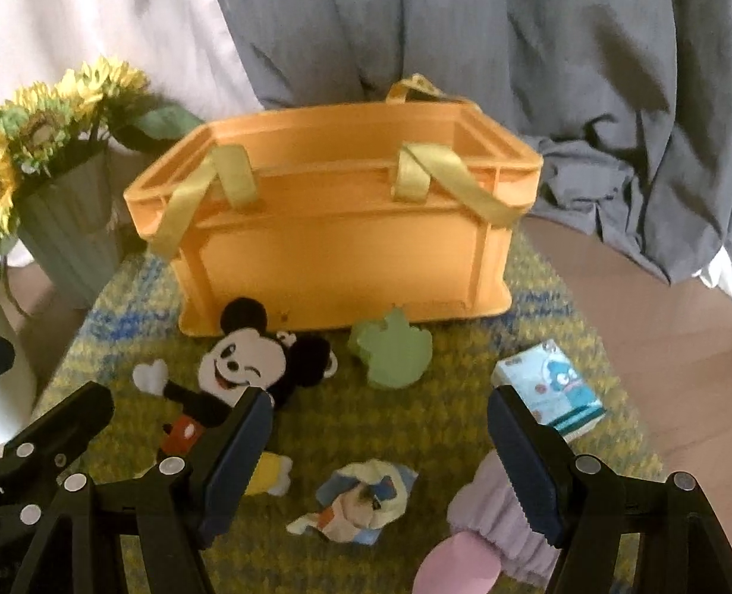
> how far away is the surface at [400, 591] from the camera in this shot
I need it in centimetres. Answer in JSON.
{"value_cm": 14.8}
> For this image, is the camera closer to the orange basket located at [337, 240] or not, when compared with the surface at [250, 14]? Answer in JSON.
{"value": true}
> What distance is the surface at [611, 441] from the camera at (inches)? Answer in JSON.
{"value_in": 7.8}
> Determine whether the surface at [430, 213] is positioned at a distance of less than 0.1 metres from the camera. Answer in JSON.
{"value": false}
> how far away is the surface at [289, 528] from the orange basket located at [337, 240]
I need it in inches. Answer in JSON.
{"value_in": 7.2}
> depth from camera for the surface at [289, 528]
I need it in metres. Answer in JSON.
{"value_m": 0.164}
